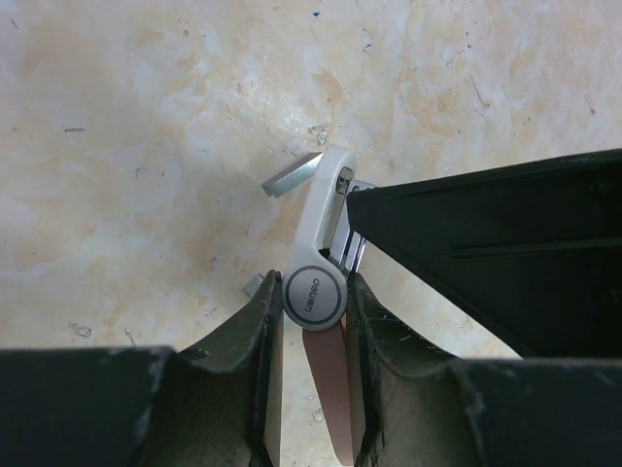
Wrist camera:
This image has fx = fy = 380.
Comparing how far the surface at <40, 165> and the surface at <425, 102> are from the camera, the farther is the surface at <425, 102>.
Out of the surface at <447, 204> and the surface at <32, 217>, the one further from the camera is the surface at <32, 217>.
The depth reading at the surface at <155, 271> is 186 mm.
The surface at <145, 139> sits 176 mm from the camera.
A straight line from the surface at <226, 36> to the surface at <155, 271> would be 120 mm long.
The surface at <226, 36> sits 184 mm from the camera.
